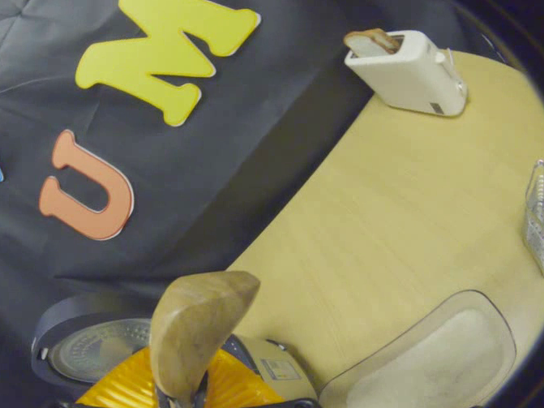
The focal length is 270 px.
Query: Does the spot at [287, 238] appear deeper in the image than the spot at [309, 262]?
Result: yes
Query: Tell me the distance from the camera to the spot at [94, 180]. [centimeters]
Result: about 60.4 cm
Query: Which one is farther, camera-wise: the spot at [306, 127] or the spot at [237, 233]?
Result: the spot at [237, 233]
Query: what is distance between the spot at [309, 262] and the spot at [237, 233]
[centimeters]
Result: about 28.5 cm
